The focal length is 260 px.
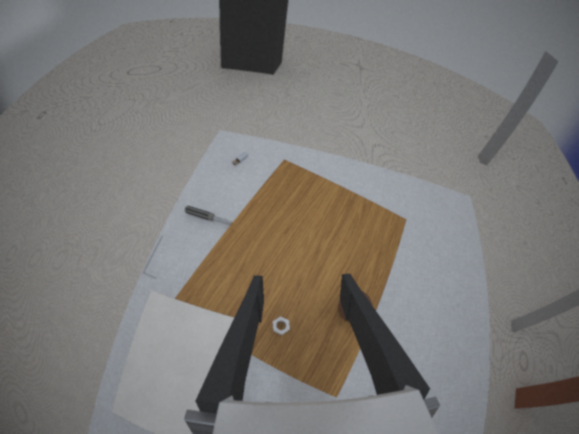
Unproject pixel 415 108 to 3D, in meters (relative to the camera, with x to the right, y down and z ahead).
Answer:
(1.304, -1.117, 2.335)

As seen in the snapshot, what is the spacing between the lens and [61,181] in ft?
4.63

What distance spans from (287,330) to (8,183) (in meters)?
2.69

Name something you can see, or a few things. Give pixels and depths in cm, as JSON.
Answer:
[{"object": "plug", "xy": [240, 158], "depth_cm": 58.3}, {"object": "hex key", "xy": [150, 259], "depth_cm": 43.9}, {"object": "screwdriver", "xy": [204, 214], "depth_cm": 48.7}, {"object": "box", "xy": [168, 363], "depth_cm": 32.3}, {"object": "nut", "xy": [283, 321], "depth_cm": 39.9}]

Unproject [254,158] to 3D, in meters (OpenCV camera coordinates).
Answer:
(-0.082, -0.138, 0.604)

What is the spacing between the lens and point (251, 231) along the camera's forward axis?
0.50m

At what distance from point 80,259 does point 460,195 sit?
1.78 meters

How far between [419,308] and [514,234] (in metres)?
1.95

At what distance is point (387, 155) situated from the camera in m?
1.84

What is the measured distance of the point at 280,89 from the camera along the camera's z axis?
2.19 m

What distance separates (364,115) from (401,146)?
1.461 feet

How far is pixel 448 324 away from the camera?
0.42 m

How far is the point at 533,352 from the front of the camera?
1.05 metres

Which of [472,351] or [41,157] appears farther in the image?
[41,157]

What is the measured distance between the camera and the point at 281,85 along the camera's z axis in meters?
2.24

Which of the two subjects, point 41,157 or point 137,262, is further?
point 41,157

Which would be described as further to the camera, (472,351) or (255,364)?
(472,351)

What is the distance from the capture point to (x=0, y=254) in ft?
3.35
